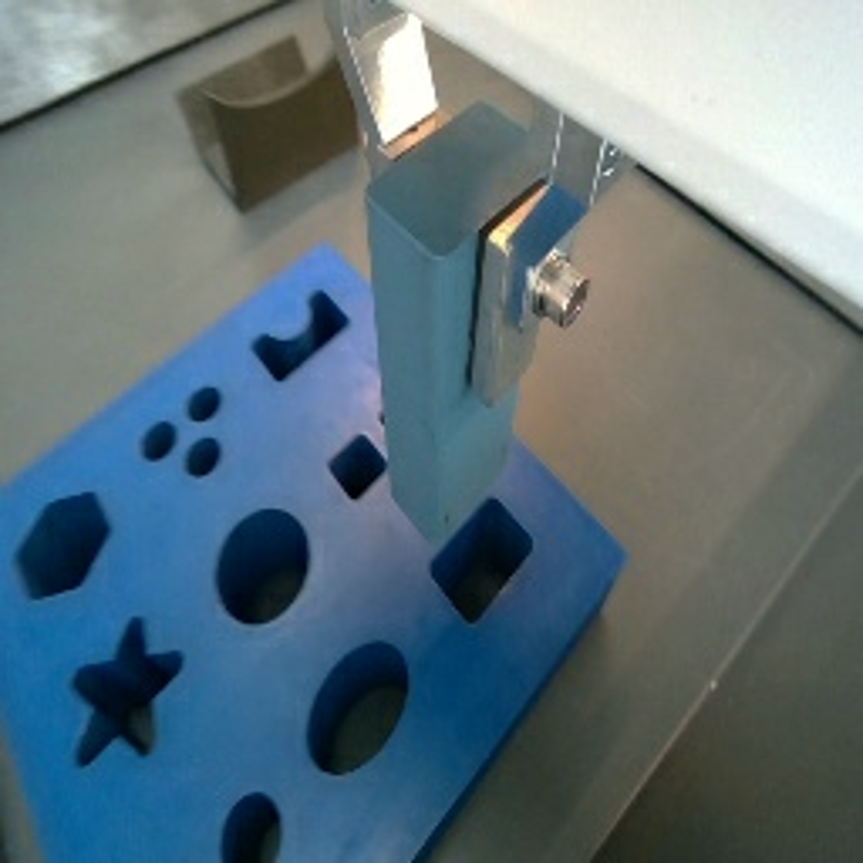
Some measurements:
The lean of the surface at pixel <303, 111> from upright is 1°.
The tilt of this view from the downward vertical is 36°.
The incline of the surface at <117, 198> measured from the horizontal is 0°.
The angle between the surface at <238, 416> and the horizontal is 0°.
